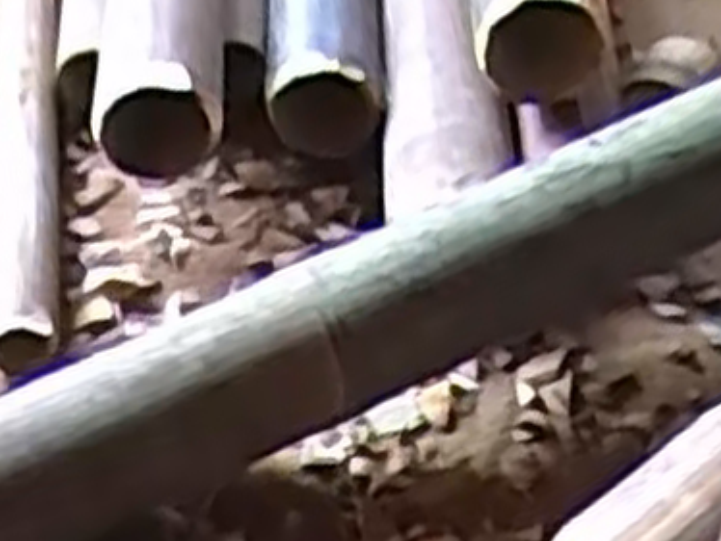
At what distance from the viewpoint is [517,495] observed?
0.703 meters

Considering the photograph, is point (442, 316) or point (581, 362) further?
point (581, 362)

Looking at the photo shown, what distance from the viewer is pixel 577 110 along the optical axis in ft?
2.629

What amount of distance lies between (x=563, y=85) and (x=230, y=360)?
0.253m

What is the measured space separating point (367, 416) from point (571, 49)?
0.711ft

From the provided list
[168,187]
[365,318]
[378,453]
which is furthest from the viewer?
[168,187]

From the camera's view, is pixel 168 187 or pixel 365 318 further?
pixel 168 187

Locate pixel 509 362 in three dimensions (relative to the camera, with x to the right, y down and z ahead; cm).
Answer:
(7.3, 4.5, 76.1)

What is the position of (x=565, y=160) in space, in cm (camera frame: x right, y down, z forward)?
(9.3, -5.0, 70.0)

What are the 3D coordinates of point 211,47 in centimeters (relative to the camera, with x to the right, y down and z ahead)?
(-7.8, -11.7, 79.8)

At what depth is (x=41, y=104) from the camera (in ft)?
2.760

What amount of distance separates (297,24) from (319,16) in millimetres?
20

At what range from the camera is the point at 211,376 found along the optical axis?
0.642 m

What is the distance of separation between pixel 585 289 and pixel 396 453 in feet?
0.380

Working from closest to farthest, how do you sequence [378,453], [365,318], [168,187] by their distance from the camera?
[365,318]
[378,453]
[168,187]

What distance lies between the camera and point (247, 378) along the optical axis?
0.635 m

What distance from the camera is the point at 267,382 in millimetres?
636

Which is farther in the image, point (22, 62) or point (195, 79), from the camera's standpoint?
point (22, 62)

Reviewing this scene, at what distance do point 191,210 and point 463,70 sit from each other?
0.539 ft

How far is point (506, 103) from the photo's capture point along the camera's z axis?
807 mm

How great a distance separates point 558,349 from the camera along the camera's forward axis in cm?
76.7

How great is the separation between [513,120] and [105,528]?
0.317 metres

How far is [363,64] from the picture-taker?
817 millimetres
